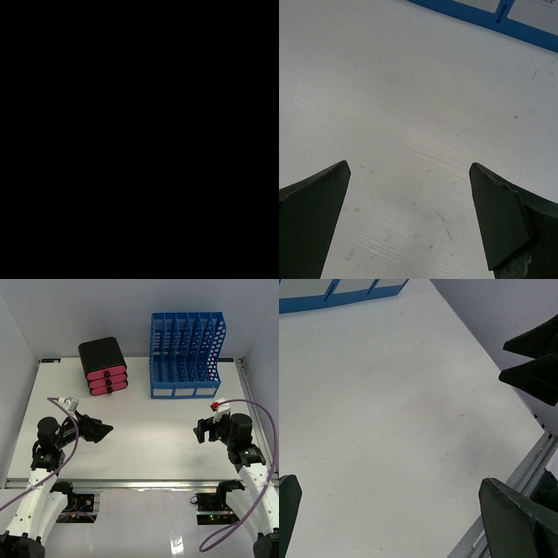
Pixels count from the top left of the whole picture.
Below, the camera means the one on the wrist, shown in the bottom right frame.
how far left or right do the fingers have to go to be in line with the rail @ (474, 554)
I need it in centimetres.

right by 11.1 cm

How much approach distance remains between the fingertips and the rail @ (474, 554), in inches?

about 4.0 in

